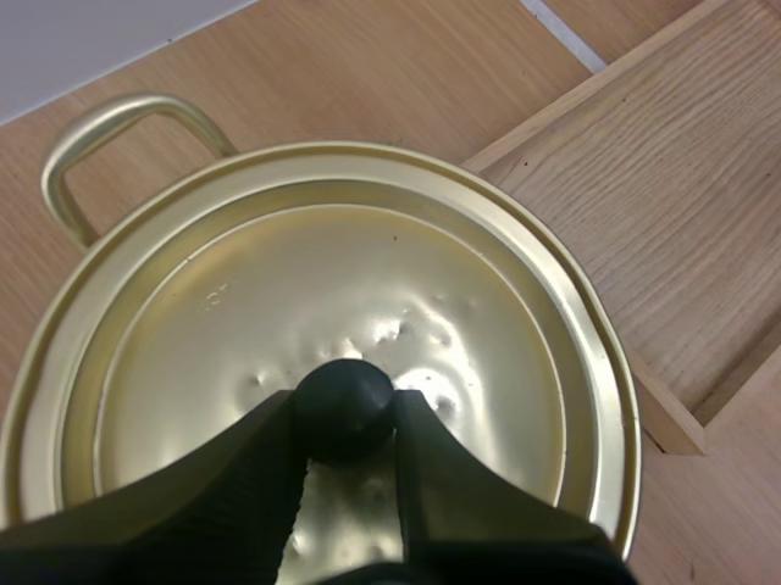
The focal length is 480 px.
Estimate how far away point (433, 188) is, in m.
0.148
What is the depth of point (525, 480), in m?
0.133
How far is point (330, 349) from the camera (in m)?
0.135
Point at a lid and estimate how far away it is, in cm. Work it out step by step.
Pixel: (291, 258)
Endpoints: (42, 325), (622, 355)
Size in the image = √((622 − 42)² + (355 − 325)²) = 581 px
Physical size ≈ 16.2 cm
Distance from the camera = focal length × physical size ÷ size in the image = 480 × 16.2 ÷ 581 = 13.4 cm
